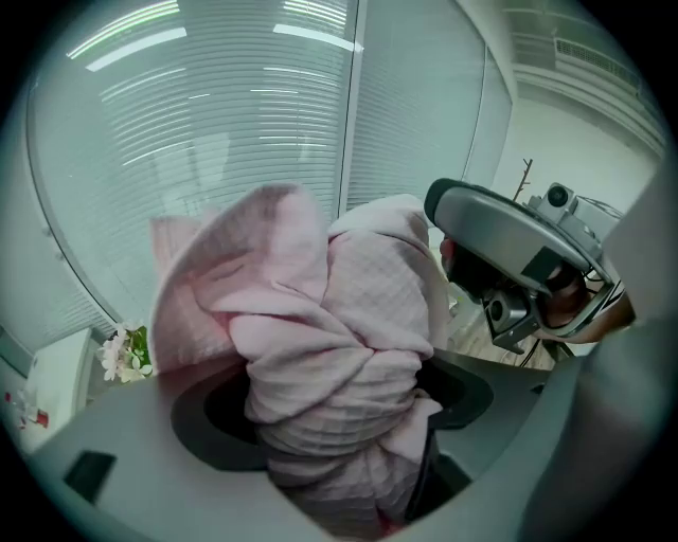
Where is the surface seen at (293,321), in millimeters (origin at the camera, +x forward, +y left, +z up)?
(75, 22, -24)

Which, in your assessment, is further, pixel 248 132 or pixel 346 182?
pixel 346 182

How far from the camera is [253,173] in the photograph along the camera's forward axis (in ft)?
1.378

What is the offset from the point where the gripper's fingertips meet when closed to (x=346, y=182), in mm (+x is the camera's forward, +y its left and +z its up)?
(447, -25, 392)

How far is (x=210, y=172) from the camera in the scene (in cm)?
34.7

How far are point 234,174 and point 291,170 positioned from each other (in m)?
0.184

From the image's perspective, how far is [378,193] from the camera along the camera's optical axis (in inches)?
26.92

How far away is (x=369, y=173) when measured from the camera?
1.953ft

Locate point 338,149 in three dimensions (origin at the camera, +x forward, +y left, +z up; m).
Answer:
(0.494, -0.001, 0.441)

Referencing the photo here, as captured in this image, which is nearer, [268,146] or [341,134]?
[268,146]

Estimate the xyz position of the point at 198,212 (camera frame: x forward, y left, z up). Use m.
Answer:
(0.391, 0.437, 0.188)

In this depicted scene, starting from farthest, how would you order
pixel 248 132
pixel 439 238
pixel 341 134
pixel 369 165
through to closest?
1. pixel 439 238
2. pixel 369 165
3. pixel 341 134
4. pixel 248 132

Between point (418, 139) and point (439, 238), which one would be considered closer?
point (418, 139)

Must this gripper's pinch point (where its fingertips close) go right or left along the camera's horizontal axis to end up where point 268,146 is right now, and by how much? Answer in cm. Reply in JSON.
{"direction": "left", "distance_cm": 22.0}

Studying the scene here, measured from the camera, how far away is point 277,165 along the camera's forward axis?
443 mm

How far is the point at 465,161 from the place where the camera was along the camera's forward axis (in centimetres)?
85.0

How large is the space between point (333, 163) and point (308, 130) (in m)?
0.146

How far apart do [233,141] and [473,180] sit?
169.3 centimetres

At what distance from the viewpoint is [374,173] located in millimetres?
606

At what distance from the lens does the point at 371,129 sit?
1.569 ft

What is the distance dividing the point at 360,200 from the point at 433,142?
1.819ft

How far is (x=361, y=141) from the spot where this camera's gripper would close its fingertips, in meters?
0.668

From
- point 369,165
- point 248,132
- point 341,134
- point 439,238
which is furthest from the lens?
point 439,238

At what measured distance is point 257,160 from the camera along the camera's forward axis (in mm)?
403

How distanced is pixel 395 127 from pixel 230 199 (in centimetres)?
69.2

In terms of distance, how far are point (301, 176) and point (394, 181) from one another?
0.448 m
